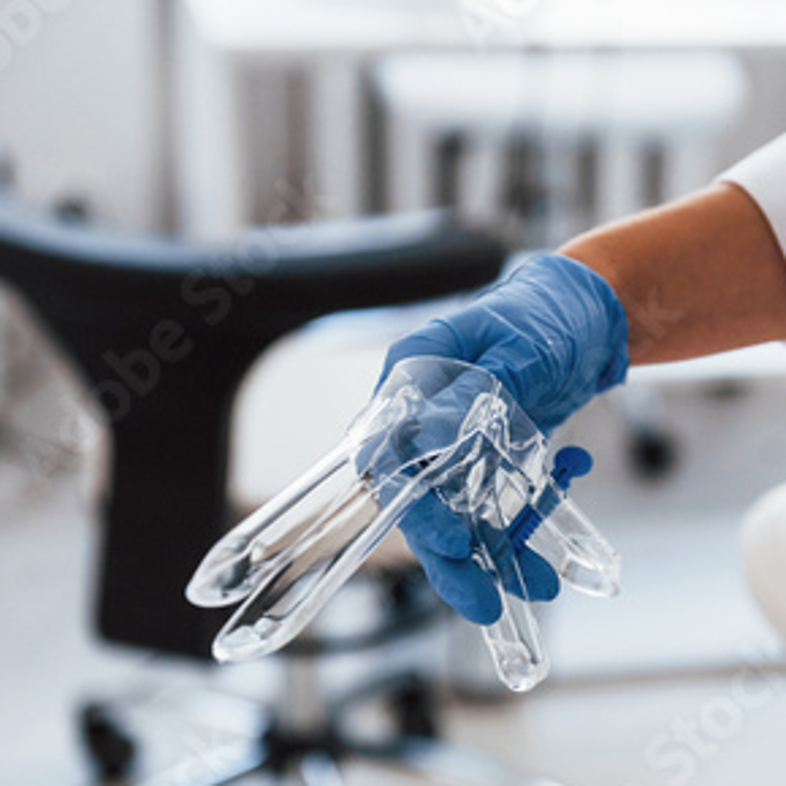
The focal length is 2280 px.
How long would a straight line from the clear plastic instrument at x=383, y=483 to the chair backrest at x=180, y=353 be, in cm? 54.6 centimeters
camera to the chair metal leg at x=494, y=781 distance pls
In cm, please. 178.5 centimeters
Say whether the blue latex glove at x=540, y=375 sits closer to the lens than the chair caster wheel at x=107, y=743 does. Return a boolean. true
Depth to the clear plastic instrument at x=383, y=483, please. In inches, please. 39.9 inches
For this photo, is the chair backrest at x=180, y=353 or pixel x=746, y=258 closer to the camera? pixel x=746, y=258
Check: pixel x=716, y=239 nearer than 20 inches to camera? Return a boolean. false
